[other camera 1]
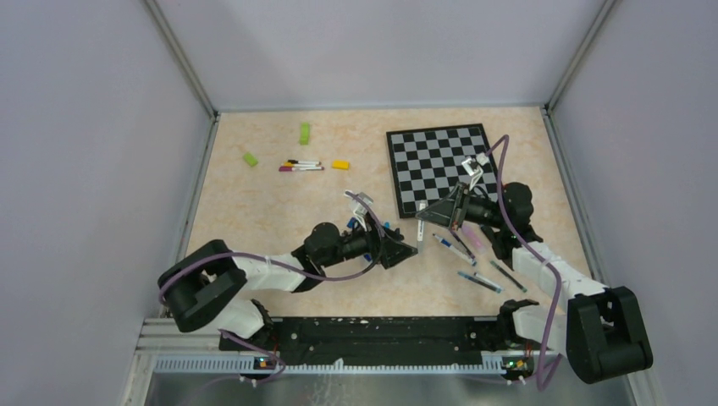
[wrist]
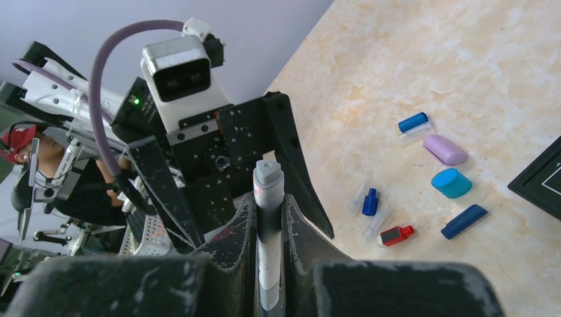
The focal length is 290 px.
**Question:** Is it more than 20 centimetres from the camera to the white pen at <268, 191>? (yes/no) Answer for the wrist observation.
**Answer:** no

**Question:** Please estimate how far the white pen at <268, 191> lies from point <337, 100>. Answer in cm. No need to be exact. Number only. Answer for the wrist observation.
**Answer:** 42

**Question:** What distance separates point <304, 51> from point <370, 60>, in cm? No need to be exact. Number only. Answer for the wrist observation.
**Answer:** 25

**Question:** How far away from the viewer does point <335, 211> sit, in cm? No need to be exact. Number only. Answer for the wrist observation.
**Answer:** 40

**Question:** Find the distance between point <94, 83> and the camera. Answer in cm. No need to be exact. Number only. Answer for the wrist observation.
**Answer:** 20

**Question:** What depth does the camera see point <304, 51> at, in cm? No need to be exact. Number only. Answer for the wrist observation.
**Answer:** 69

